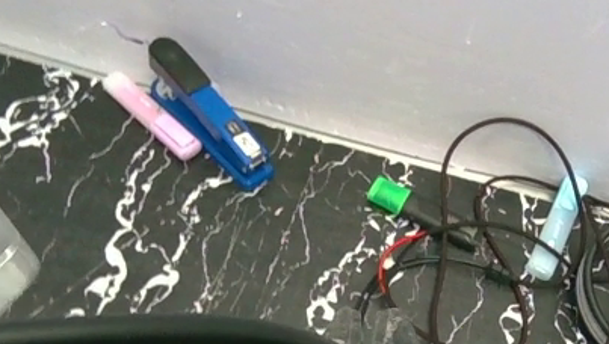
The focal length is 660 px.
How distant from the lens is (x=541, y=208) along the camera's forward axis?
586mm

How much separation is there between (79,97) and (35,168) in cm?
8.6

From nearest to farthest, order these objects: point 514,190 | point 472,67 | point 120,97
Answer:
point 472,67
point 514,190
point 120,97

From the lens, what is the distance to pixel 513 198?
593 mm

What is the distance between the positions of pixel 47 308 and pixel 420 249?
0.30 metres

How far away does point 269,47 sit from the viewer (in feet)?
1.98

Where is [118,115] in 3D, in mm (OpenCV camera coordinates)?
(-165, -49, 637)

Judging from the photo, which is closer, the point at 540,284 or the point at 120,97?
the point at 540,284

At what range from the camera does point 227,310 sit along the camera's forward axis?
0.52 metres

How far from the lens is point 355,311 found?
517 millimetres

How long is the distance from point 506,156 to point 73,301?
38.8 cm

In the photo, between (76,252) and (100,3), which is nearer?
(76,252)

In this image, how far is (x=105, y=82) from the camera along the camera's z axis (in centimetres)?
65.0

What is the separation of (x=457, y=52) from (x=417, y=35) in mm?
35

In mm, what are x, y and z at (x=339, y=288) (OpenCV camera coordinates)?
(29, 96, 532)

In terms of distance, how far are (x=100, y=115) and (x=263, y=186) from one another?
0.17 metres

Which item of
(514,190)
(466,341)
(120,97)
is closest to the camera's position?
(466,341)

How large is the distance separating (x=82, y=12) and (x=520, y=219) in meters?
0.44

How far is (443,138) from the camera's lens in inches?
23.93

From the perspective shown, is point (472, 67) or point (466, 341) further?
point (472, 67)

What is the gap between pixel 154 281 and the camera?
53.4 cm

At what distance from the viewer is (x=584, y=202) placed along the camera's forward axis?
1.818ft

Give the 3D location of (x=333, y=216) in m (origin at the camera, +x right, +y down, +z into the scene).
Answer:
(0.027, 0.039, 0.576)
